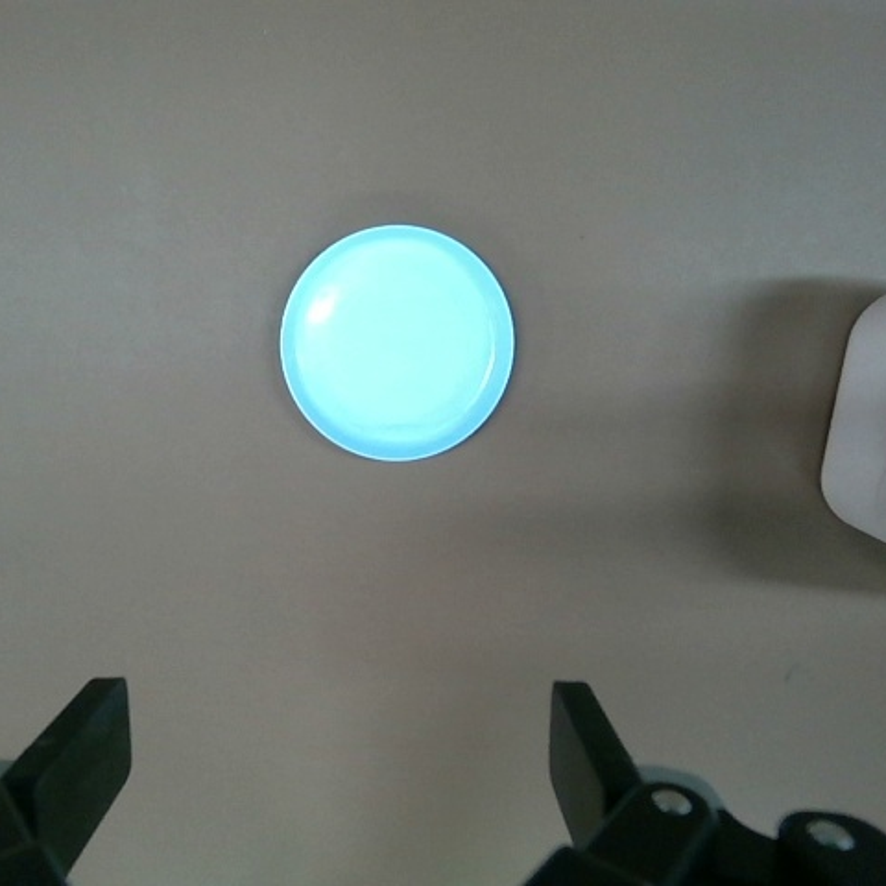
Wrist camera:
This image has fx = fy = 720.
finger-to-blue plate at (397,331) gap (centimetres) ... 44.5
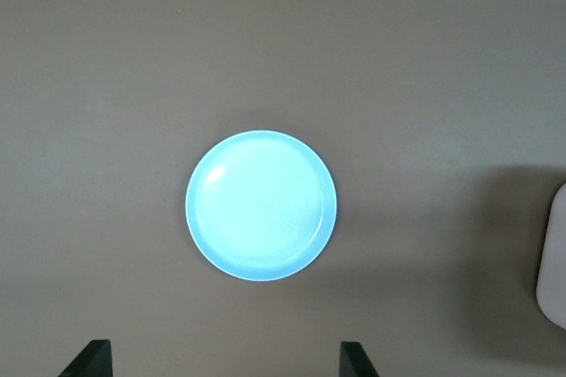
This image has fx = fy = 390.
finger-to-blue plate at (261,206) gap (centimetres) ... 33.4
